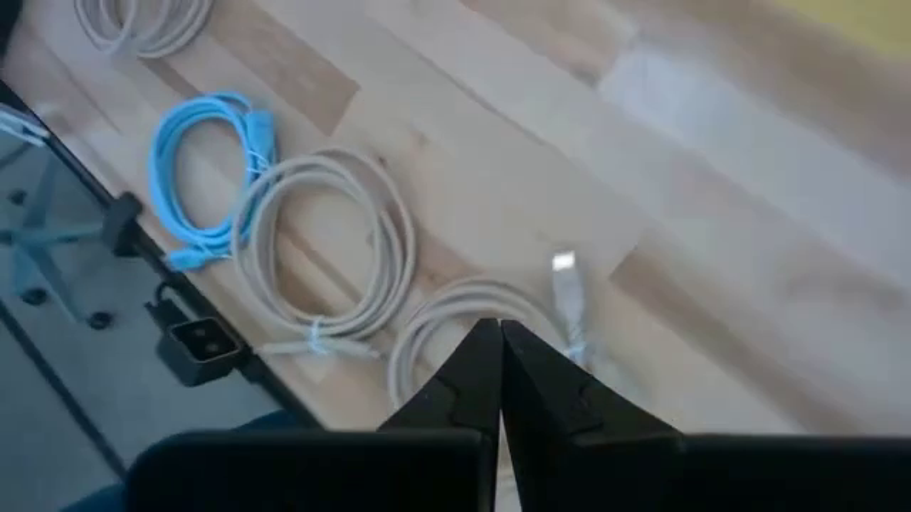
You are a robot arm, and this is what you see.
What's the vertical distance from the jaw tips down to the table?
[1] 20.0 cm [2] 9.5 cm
[1]
